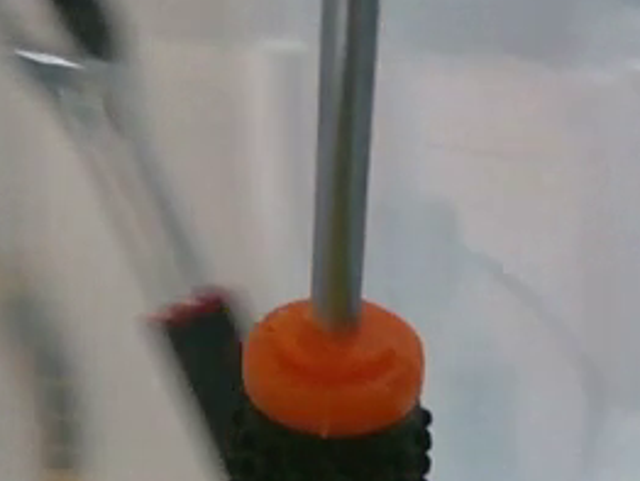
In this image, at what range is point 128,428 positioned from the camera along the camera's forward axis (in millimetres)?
278

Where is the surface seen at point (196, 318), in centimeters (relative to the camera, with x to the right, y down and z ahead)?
(-2.4, 1.5, 19.1)

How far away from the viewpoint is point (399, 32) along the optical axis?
27.4cm

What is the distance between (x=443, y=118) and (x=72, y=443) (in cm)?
14.2

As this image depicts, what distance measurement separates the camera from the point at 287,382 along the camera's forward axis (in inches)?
2.71

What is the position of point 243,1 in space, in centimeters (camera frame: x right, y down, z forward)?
(-2.3, -7.0, 27.8)

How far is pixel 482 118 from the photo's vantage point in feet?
0.89

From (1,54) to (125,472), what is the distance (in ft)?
0.42

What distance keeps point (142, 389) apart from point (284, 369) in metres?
0.22

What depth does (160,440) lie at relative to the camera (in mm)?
278

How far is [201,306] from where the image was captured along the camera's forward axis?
19.1 cm

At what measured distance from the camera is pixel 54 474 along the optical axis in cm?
27.9

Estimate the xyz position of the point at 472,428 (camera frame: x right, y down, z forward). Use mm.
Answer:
(43, 52, 272)

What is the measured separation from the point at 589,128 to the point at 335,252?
0.708ft

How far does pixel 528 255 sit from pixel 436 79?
56mm

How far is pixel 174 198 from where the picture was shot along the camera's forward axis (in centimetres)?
27.8

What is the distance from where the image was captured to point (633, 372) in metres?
0.27

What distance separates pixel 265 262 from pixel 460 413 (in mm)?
70
